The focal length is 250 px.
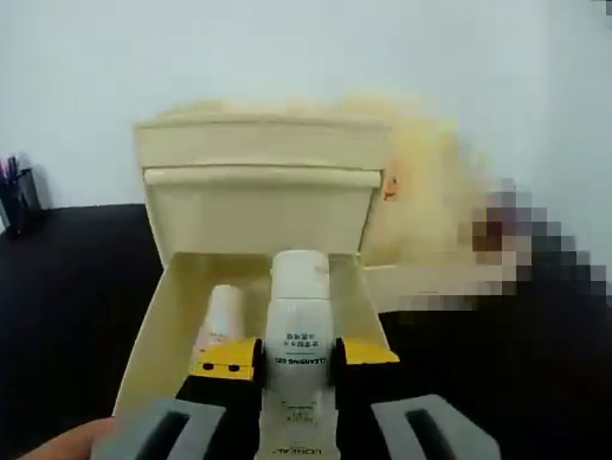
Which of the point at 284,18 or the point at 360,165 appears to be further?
the point at 284,18

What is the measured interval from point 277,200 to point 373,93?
0.26 meters

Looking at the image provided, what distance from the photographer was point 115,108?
0.24 meters

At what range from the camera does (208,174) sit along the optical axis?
0.382 ft

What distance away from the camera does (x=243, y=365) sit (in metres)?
0.08

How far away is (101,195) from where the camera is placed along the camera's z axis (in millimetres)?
302

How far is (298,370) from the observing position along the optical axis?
0.302 ft

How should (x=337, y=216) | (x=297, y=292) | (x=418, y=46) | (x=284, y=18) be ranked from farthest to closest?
1. (x=418, y=46)
2. (x=284, y=18)
3. (x=337, y=216)
4. (x=297, y=292)

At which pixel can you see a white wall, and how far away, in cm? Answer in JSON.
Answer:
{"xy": [287, 37], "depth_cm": 24.1}

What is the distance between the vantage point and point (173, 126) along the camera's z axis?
10.0cm

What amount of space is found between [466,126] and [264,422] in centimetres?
47.0

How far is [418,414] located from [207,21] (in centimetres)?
37.4

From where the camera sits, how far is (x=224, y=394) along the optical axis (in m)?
0.06

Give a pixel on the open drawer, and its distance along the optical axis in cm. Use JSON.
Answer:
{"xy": [163, 310], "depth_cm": 12.1}

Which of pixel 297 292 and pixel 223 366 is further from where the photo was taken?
pixel 297 292

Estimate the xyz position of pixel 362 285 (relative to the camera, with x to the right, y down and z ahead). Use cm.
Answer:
(3.9, 3.7, 16.4)

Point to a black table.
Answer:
[50, 286]

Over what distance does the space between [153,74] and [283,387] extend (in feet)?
1.16

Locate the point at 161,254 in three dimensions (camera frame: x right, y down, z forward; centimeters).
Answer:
(-9.0, 1.6, 13.9)

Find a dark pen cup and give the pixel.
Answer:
(17,193)

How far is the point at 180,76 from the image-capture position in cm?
24.3

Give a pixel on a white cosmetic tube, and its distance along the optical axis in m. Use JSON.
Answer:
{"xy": [296, 351], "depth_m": 0.096}

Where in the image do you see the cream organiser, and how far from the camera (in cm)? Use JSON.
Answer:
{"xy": [257, 185], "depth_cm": 12.4}
